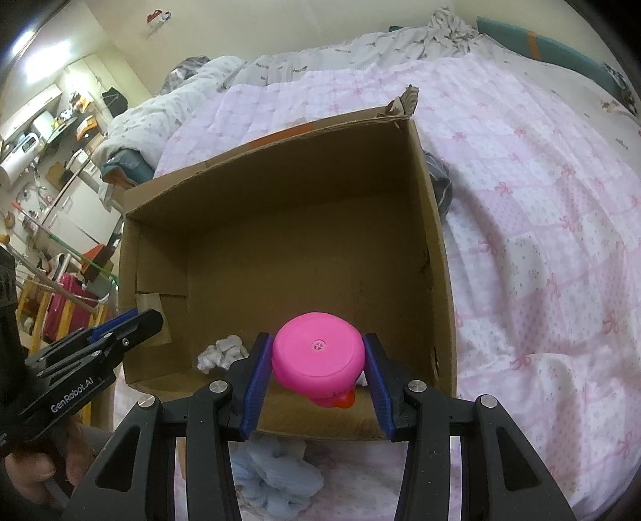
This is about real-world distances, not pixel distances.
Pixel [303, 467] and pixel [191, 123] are 78 centimetres apart.
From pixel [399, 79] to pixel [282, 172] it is 55 centimetres.
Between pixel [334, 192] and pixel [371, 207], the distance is 4 centimetres.
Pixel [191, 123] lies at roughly 53 centimetres from the camera.
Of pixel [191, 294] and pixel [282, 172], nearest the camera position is pixel [282, 172].
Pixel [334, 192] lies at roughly 21 centimetres from the camera.
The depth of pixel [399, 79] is 45 centimetres.
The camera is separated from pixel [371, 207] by 22 centimetres.
